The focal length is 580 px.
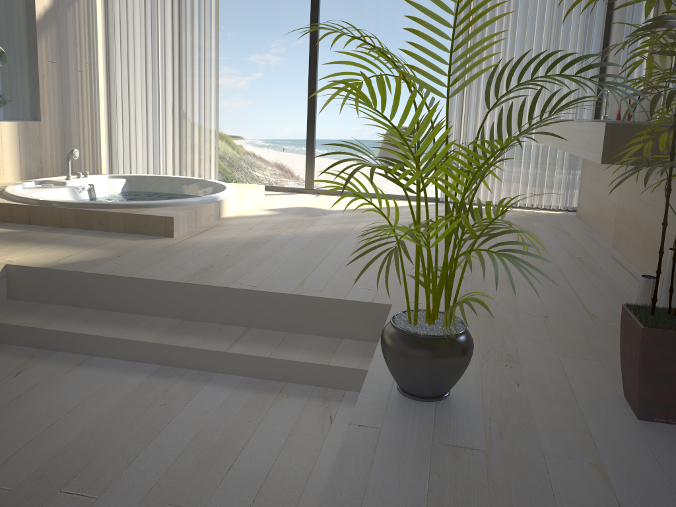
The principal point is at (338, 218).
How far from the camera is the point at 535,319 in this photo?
2.31 m

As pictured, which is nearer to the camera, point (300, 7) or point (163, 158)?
point (163, 158)

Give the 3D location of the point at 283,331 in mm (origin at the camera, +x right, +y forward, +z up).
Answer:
(-235, 2522, -489)

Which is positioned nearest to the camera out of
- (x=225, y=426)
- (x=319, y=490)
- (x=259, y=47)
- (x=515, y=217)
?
(x=319, y=490)

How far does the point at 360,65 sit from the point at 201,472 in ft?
4.18

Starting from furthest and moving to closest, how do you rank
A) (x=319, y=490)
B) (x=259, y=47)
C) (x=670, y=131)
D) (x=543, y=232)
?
(x=259, y=47) > (x=543, y=232) > (x=670, y=131) > (x=319, y=490)

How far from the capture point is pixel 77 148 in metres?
5.37

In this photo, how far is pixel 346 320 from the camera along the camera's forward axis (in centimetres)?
245

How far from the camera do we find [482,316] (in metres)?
2.31

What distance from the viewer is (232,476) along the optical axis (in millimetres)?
1673

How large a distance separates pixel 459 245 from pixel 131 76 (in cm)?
483

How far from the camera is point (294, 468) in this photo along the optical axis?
1.72m

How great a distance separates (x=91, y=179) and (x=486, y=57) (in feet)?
13.4

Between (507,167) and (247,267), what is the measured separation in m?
2.94

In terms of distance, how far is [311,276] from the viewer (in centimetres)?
277

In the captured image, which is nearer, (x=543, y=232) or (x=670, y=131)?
(x=670, y=131)

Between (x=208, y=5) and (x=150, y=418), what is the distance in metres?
4.28

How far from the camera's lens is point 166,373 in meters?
2.29

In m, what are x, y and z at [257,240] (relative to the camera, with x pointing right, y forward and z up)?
(-0.48, 3.47, -0.13)

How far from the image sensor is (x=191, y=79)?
5471 millimetres

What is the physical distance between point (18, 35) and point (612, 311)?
4649 mm

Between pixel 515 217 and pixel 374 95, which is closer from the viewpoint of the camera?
pixel 374 95

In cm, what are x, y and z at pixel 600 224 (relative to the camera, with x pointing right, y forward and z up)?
(182, 405, -4)
